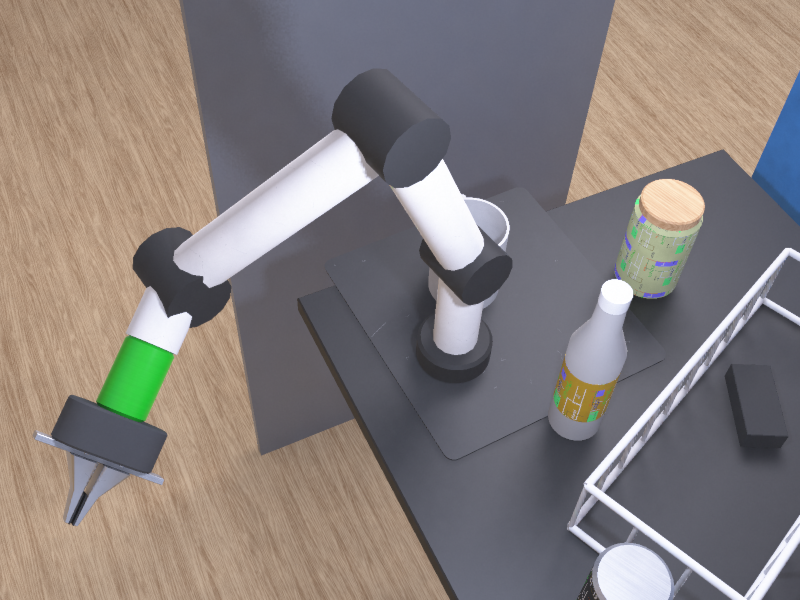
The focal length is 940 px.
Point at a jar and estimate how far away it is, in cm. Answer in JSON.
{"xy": [659, 237], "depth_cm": 109.9}
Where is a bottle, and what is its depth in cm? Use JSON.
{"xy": [591, 366], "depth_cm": 94.8}
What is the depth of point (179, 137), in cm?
268.0
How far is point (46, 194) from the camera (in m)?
2.53
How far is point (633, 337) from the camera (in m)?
1.15
